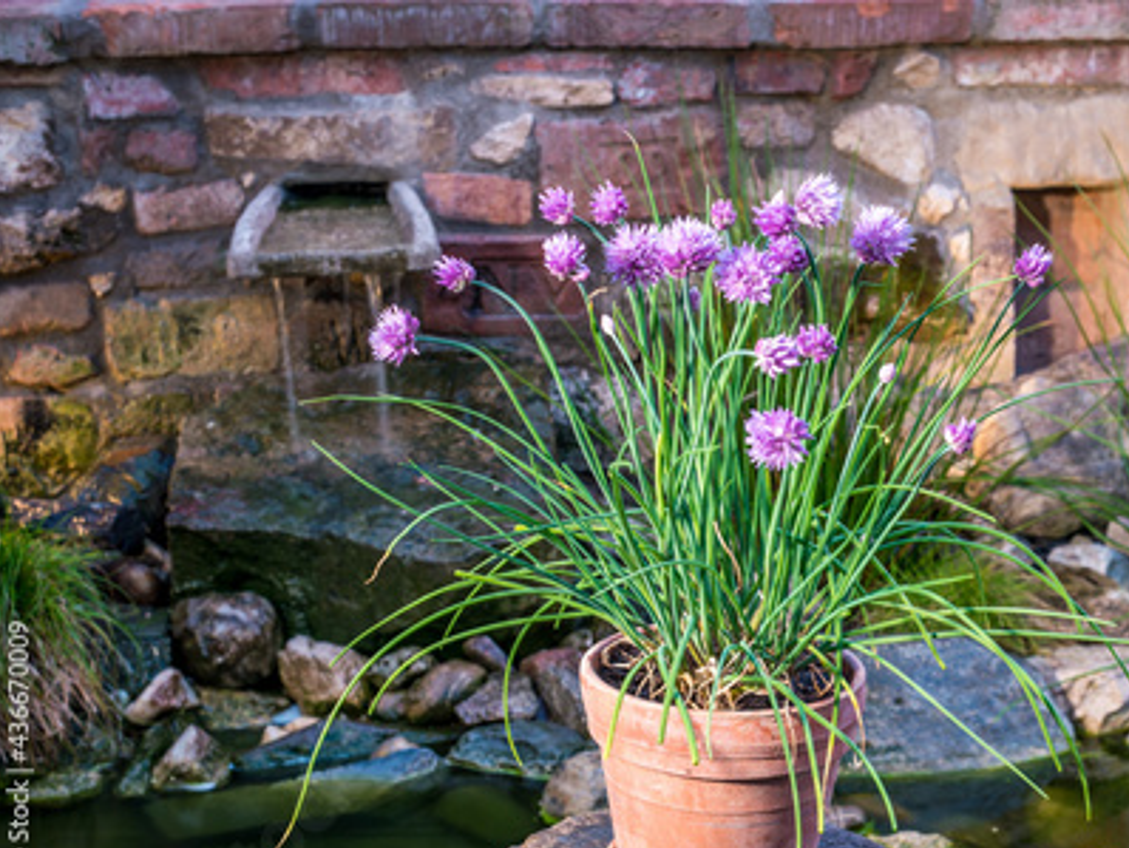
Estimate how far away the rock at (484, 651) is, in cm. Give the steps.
Edges: (463, 642), (506, 667)
Real size ≈ 11.5 cm
Apparent size = √((506 - 463)² + (667 - 642)²) = 50 px
Focal length ≈ 1420 px
Depth = focal length × real size / apparent size = 1420 × 11.5 / 50 = 326.6 cm
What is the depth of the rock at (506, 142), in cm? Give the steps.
Edges: (470, 152), (534, 122)
Real size ≈ 18.5 cm
Apparent size = √((534 - 470)² + (152 - 122)²) = 71 px
Depth = focal length × real size / apparent size = 1420 × 18.5 / 71 = 370.0 cm
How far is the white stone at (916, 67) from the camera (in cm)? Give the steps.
Edges: (891, 70), (941, 70)
Real size ≈ 13.6 cm
Apparent size = 941 - 891 = 50 px
Depth = focal length × real size / apparent size = 1420 × 13.6 / 50 = 386.2 cm
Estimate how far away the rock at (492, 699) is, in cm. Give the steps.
Edges: (453, 710), (541, 701)
Real size ≈ 19.3 cm
Apparent size = √((541 - 453)² + (710 - 701)²) = 88 px
Depth = focal length × real size / apparent size = 1420 × 19.3 / 88 = 311.4 cm
